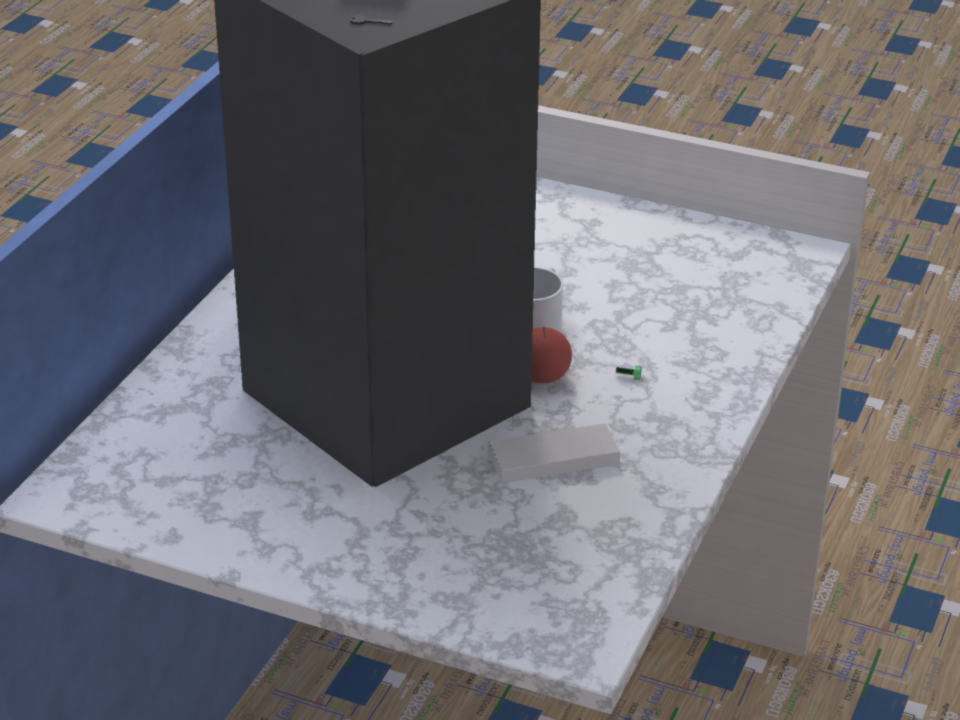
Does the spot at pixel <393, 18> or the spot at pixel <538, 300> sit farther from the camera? Of the two, the spot at pixel <393, 18> and the spot at pixel <538, 300>, the farther is the spot at pixel <538, 300>.
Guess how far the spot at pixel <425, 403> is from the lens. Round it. The depth of the spot at pixel <425, 403> is 9 feet.
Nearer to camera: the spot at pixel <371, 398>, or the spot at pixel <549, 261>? Between the spot at pixel <371, 398> and the spot at pixel <549, 261>, the one that comes first in depth is the spot at pixel <371, 398>.
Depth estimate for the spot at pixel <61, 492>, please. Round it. The camera sees the spot at pixel <61, 492> at a depth of 9 feet.
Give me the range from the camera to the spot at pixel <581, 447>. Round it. Judging by eye, the spot at pixel <581, 447> is 9 feet from the camera.
